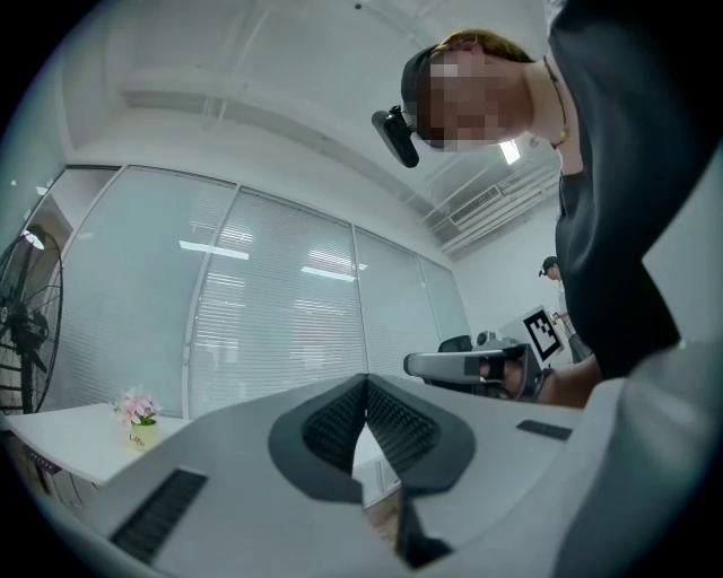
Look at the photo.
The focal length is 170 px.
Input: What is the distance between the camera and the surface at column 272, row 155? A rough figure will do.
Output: 53 inches
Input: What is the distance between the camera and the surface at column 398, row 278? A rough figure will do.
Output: 68 inches
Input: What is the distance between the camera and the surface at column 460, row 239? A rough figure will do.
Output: 97 inches
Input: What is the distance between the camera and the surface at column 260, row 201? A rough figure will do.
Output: 45 inches
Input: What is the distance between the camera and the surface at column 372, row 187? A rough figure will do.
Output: 87 inches
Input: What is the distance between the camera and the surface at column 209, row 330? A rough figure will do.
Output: 27 inches
